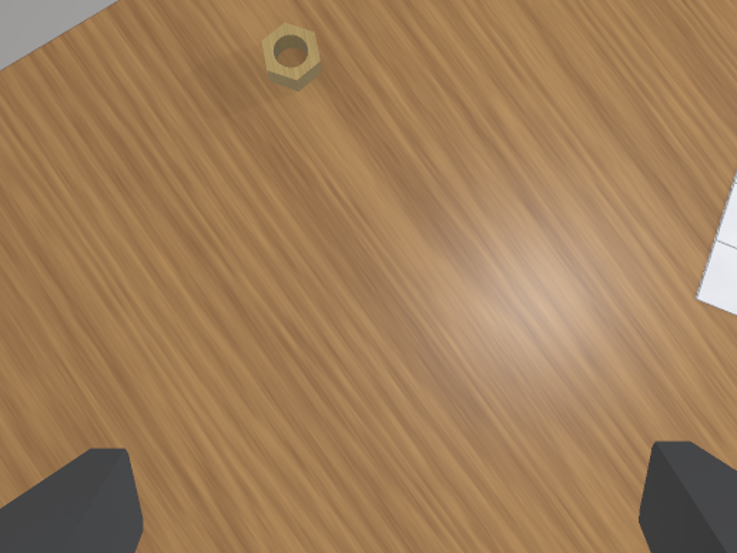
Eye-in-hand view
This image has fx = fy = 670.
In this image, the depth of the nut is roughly 12.8 inches.
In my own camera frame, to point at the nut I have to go up.
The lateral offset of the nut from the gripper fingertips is 1.9 inches to the left.
